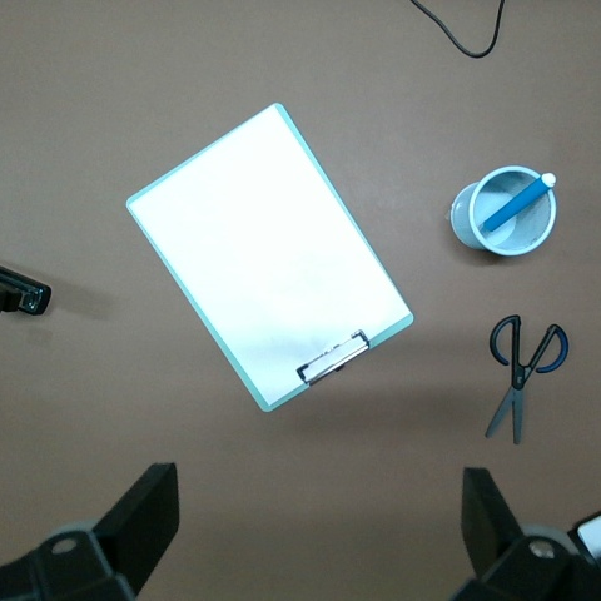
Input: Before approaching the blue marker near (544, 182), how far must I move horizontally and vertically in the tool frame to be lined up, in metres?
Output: right: 0.197; up: 0.141
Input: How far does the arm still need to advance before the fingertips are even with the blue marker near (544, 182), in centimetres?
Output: 32.2
